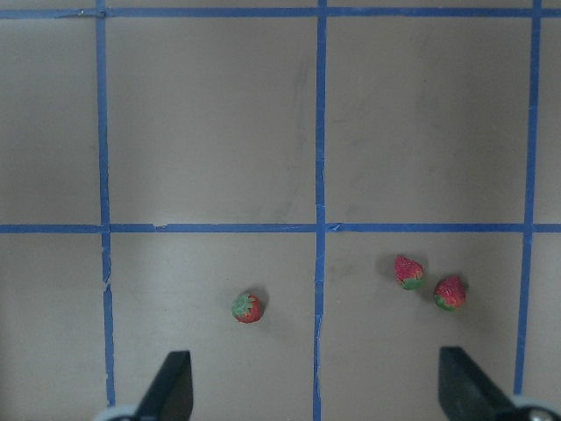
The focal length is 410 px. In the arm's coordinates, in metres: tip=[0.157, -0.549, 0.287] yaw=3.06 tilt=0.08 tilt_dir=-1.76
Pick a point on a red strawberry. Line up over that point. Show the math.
Red strawberry: at (409, 272)
Going straight down, the gripper lands at: (293, 255)
Error right in the image ≈ 0.123 m
Error up in the image ≈ -0.018 m
Image right, in the arm's axes = (cos(yaw), sin(yaw)) = (cos(3.06), sin(3.06)) = (-0.997, 0.082)
Image up, in the arm's axes = (-sin(yaw), cos(yaw)) = (-0.082, -0.997)
Move = error right * image right + error up * image up = 0.123 * (-0.997, 0.082) + (-0.018) * (-0.082, -0.997) = (-0.121, 0.028) m
New position = tip + move = (0.157, -0.549) + (-0.121, 0.028) = (0.036, -0.521) m
Length of the move = sqrt((-0.121)^2 + 0.028^2) = 0.124 m
Lined up already (within 0.02 m)? 0.124 >= 0.02, so no
